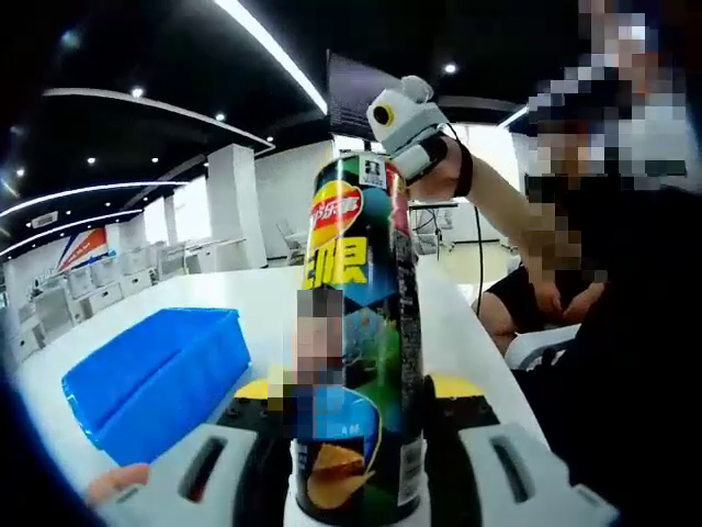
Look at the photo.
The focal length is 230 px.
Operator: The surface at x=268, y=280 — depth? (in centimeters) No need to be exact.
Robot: Somewhere near 65 cm.
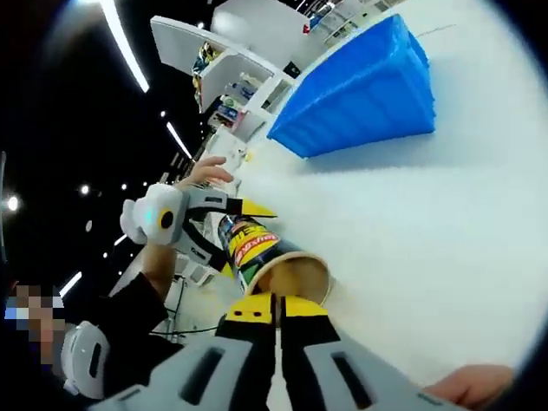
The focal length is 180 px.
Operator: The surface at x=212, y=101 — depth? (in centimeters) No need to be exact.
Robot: Somewhere near 141 cm.
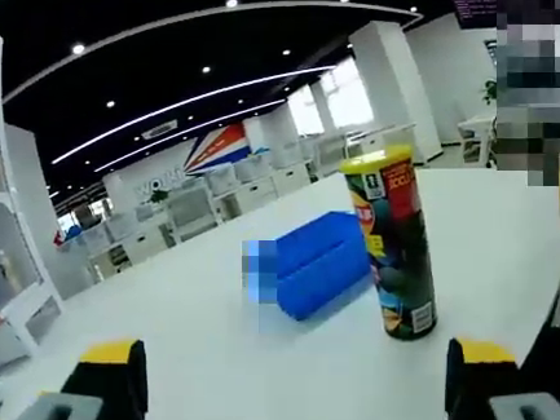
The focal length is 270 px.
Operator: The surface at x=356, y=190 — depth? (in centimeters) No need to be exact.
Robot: Somewhere near 23 cm.
